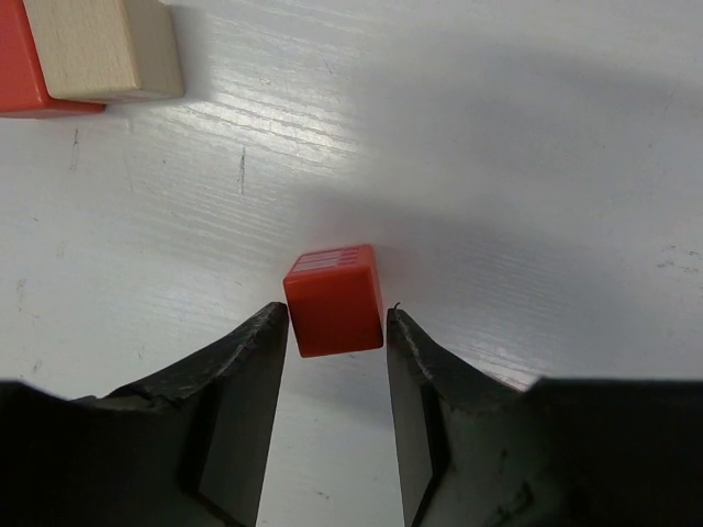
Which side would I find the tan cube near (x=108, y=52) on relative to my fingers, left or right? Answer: Left
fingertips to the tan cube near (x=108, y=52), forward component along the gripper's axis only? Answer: Approximately 4.3 cm
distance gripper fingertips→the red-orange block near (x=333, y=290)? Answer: Approximately 1.5 cm
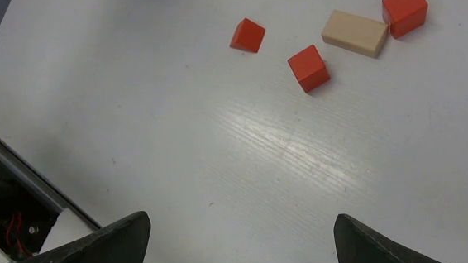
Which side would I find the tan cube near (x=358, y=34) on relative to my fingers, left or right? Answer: Right
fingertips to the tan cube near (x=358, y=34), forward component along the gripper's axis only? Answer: Approximately 23.0 cm
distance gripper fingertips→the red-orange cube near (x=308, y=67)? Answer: Approximately 21.7 cm
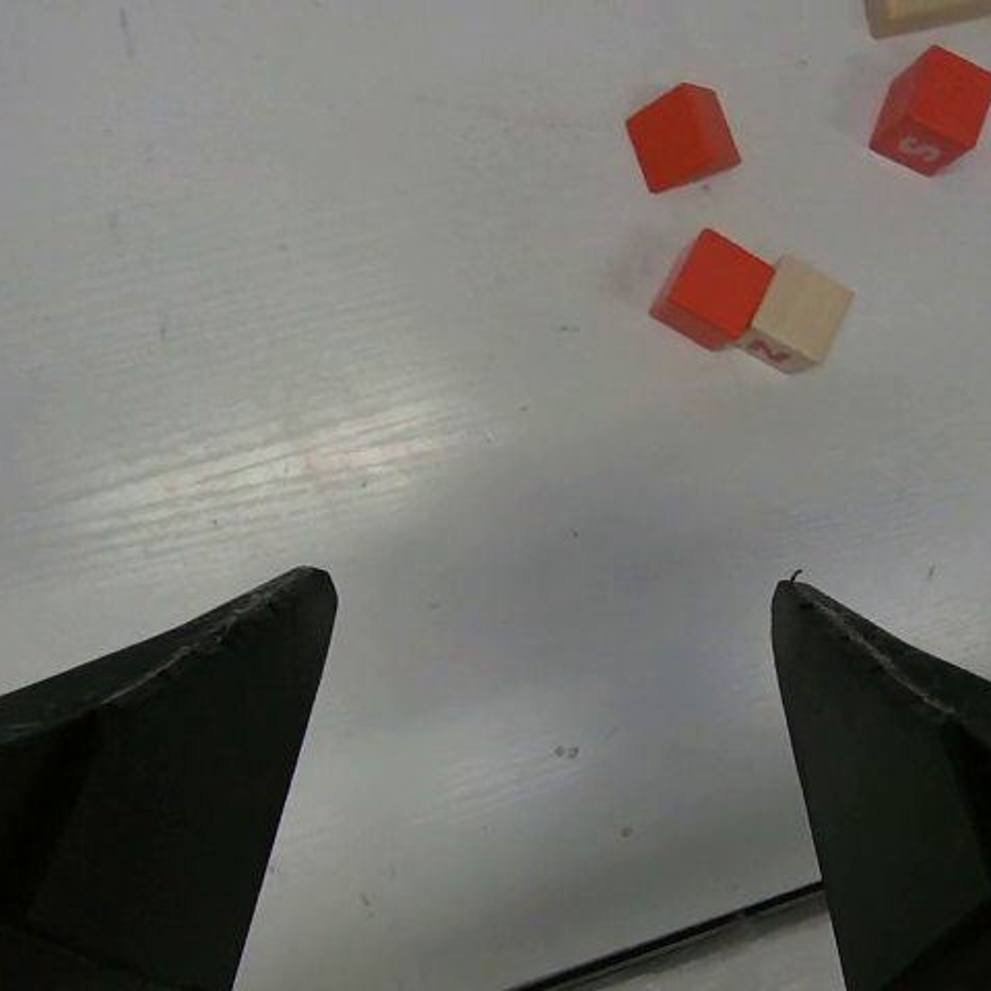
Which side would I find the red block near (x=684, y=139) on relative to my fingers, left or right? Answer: Right
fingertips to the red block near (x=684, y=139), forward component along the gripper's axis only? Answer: Approximately 20.7 cm
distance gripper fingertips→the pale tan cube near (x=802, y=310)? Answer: Approximately 18.3 cm
